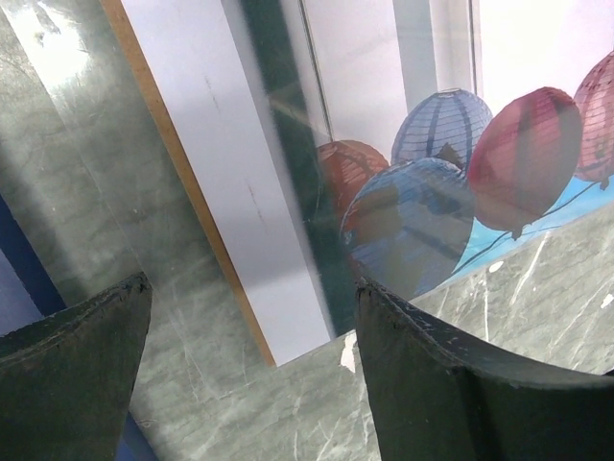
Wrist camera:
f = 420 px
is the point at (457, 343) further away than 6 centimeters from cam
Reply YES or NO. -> YES.
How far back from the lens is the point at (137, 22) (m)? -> 0.113 meters.
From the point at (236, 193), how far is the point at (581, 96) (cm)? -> 15.4 centimeters.
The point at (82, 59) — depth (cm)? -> 11.2 centimeters.
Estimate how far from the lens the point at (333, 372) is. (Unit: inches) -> 8.1 inches.
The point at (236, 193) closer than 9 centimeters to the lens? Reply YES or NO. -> NO.
